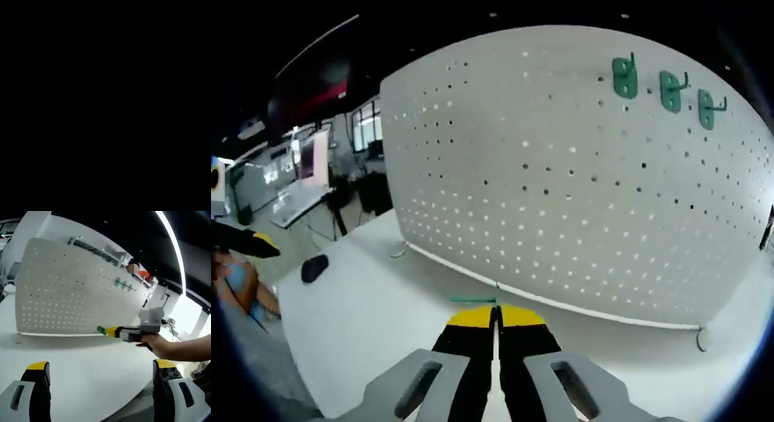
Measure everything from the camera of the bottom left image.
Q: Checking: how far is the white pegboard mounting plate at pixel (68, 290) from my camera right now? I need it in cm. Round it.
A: 31 cm, roughly.
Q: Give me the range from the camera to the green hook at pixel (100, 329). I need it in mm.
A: Its depth is about 339 mm.
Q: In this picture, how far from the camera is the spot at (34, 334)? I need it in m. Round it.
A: Roughly 0.31 m from the viewpoint.
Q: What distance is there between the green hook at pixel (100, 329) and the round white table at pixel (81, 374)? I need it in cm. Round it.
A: roughly 18 cm
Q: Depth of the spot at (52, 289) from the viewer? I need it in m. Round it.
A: 0.27 m, roughly.
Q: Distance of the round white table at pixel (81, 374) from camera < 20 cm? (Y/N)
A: N
